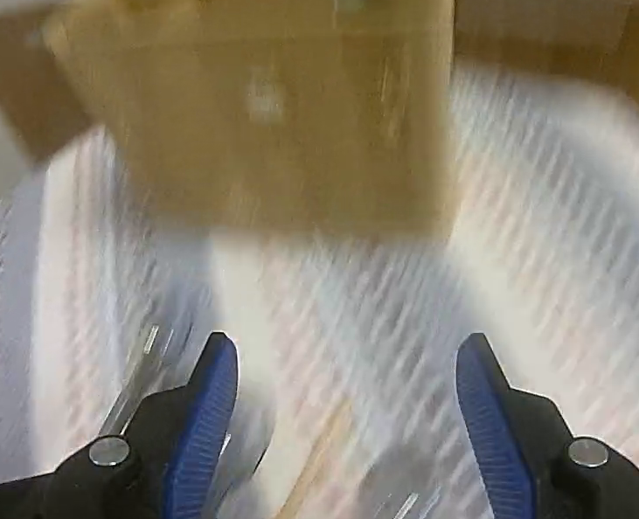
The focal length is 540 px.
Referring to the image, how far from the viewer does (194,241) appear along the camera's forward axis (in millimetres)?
316

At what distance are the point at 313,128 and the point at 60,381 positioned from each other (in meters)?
0.205

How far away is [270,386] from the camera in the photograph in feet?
0.850

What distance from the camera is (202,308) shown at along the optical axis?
0.293 m

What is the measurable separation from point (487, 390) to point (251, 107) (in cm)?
15.3

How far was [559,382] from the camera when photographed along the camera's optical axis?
0.751 feet

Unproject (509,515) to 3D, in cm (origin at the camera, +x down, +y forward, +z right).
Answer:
(4.3, 7.8, 3.1)

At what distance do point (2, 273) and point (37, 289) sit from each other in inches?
1.72

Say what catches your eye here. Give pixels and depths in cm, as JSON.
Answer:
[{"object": "blurred metal utensil", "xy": [398, 500], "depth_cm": 21.6}]

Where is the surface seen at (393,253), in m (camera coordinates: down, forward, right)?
(-0.003, 0.287, 0.040)

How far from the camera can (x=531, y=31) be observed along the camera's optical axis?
386 millimetres

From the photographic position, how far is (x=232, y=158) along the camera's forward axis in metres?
0.240

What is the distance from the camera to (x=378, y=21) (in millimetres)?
169

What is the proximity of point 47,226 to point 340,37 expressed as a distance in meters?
0.280

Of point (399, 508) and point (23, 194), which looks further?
point (23, 194)

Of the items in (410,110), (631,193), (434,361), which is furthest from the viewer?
(631,193)

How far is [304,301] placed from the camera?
283 millimetres

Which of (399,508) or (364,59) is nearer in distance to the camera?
(364,59)
